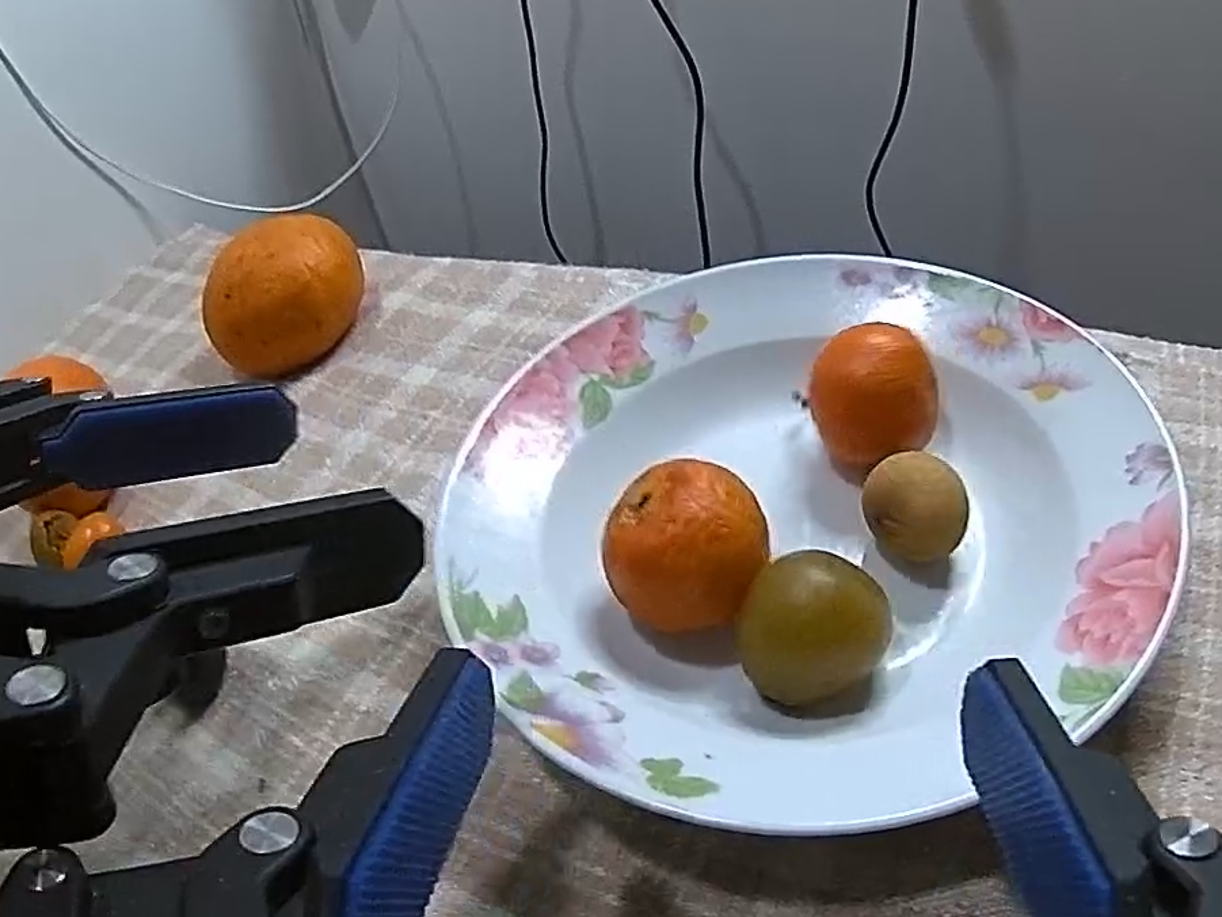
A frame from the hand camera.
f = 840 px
### From this photo, how wide is the greenish-brown round fruit at (817, 621)?
A: 1.6 centimetres
B: 6.4 centimetres
C: 12.8 centimetres
D: 3.2 centimetres
D: 3.2 centimetres

### Quick check: width of the small tan fruit at (914, 498)?
2.5 centimetres

### How far off is the white floral plate at (1065, 578) from the greenish-brown round fruit at (817, 621)?
A: 2.7 centimetres
B: 5.9 centimetres
B: 5.9 centimetres

